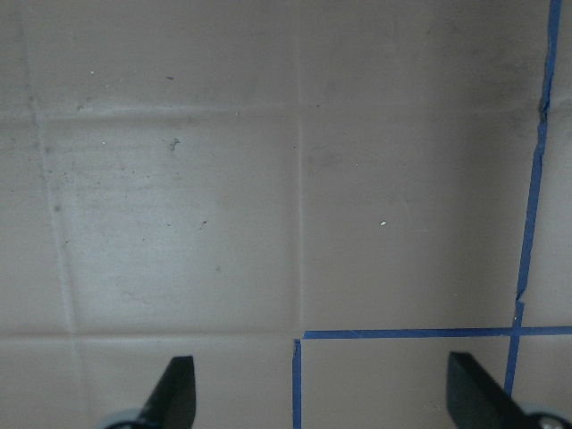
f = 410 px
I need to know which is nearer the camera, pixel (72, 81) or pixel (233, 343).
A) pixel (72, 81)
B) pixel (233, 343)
A)
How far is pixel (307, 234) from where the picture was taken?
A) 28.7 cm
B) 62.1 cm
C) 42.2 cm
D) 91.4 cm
C)
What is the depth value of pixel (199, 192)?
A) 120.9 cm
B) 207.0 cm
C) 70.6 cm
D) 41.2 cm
D)
